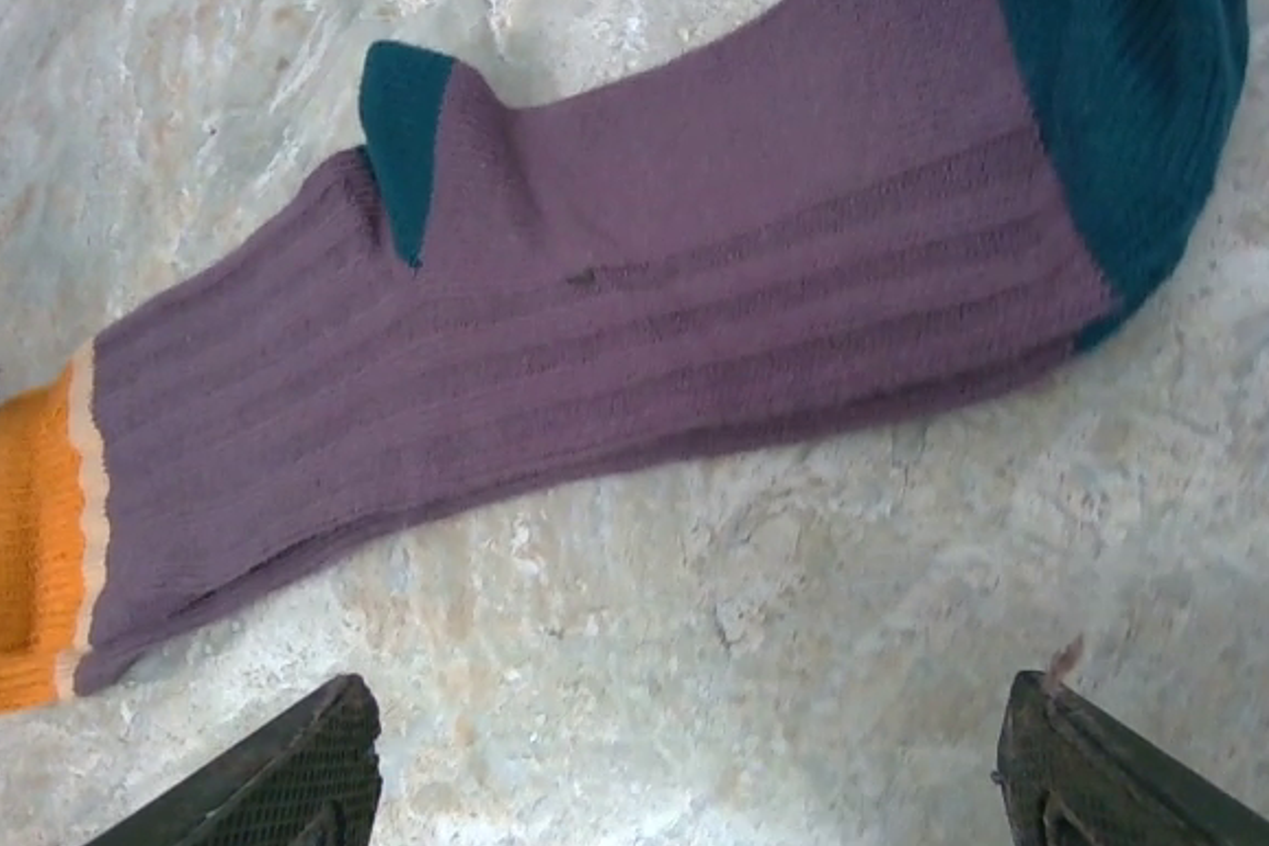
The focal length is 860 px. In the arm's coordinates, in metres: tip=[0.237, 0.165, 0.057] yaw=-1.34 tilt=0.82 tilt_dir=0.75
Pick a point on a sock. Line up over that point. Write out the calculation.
Sock: pixel (619, 299)
Spot straight below the gripper: (831, 688)
Error right in the image: about -0.033 m
Error up in the image: about 0.068 m
Image right, in the arm's axes = (cos(yaw), sin(yaw)) = (cos(-1.34), sin(-1.34)) = (0.229, -0.973)
Image up, in the arm's axes = (-sin(yaw), cos(yaw)) = (0.973, 0.229)
Move = error right * image right + error up * image up = -0.033 * (0.229, -0.973) + 0.068 * (0.973, 0.229) = (0.059, 0.048) m
Goal = tip + move = (0.237, 0.165) + (0.059, 0.048) = (0.296, 0.213) m
Length of the move = sqrt(0.059^2 + 0.048^2) = 0.076 m
Lined up already (within 0.02 m)? 0.076 >= 0.02, so no
